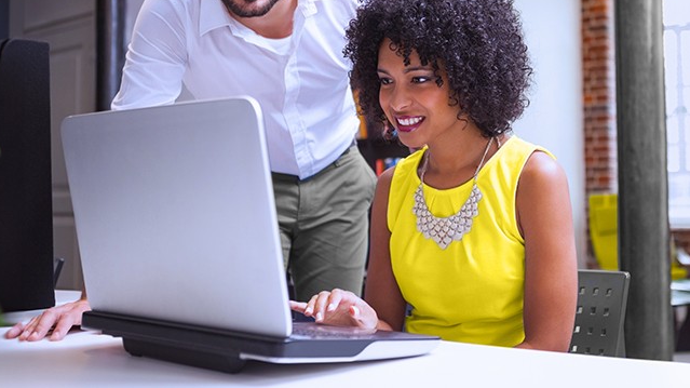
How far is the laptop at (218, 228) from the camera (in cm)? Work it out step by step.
Edges: (64, 121), (437, 343)
Real size ≈ 42.8 cm
Size in the image = √((437 - 64)² + (343 - 121)²) = 434 px
Focal length ≈ 910 px
Depth = focal length · real size / size in the image = 910 · 42.8 / 434 = 89.7 cm
